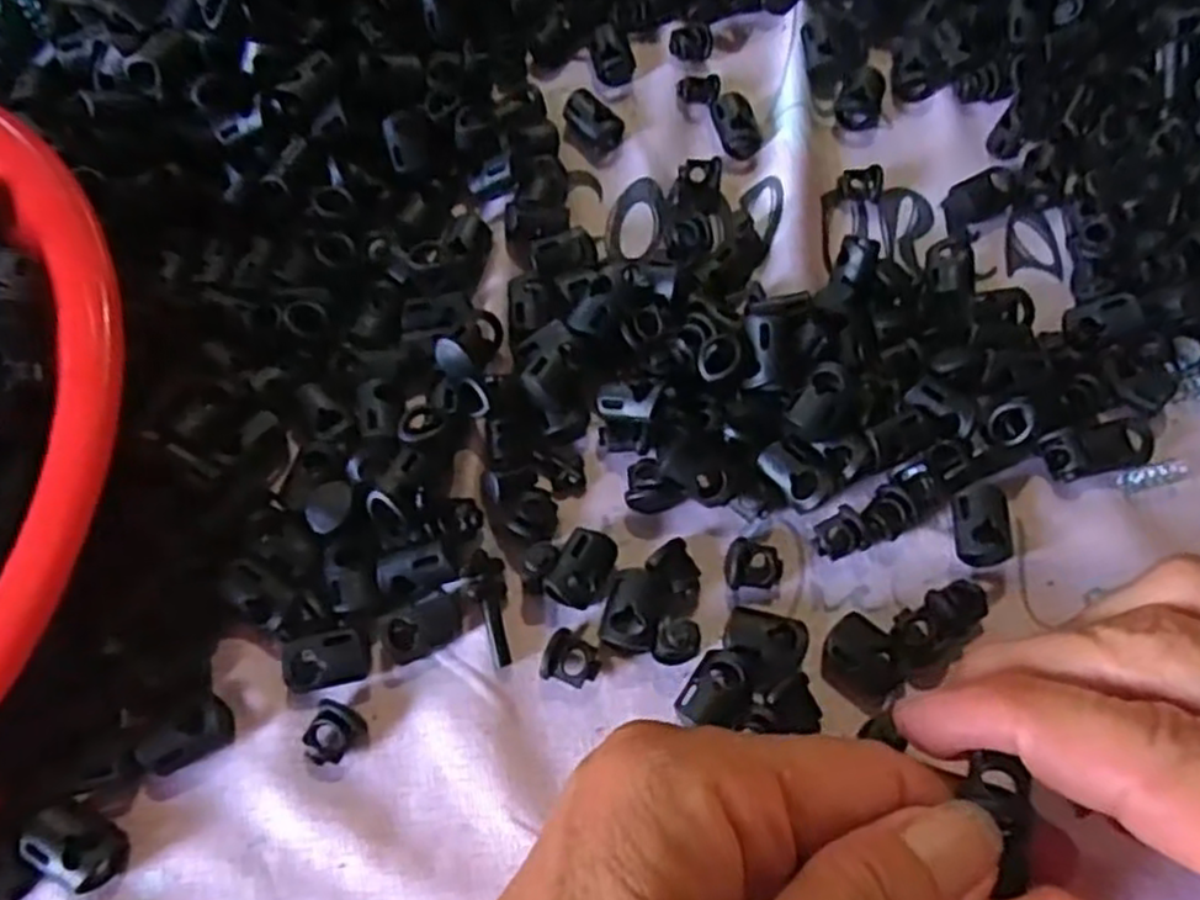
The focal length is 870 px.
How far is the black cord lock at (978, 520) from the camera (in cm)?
22.9
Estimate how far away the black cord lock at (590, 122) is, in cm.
28.9
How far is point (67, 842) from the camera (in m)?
0.19
